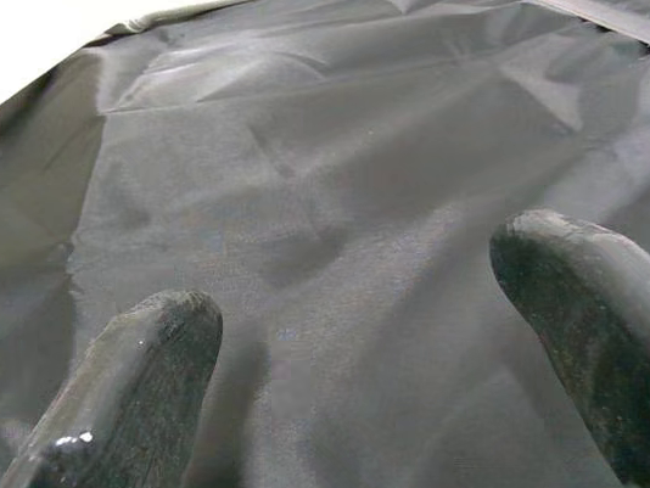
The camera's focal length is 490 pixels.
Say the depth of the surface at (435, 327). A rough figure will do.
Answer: It's roughly 0.15 m from the lens.
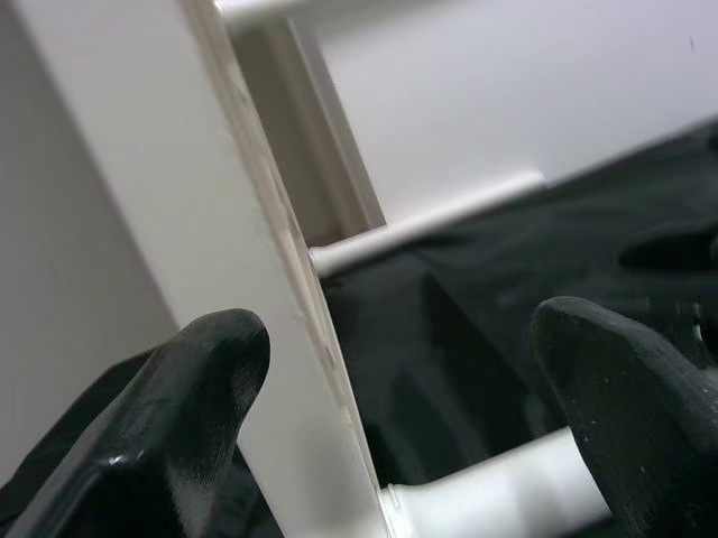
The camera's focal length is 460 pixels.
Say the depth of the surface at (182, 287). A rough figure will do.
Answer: It's roughly 0.15 m from the lens.
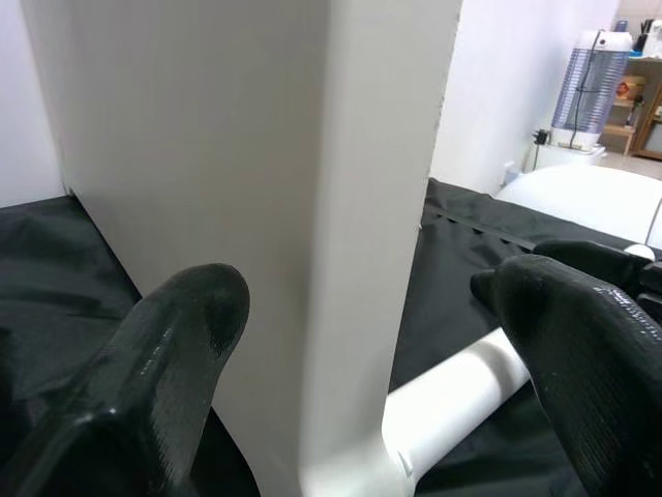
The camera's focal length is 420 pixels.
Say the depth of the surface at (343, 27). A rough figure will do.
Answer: It's roughly 0.08 m from the lens.
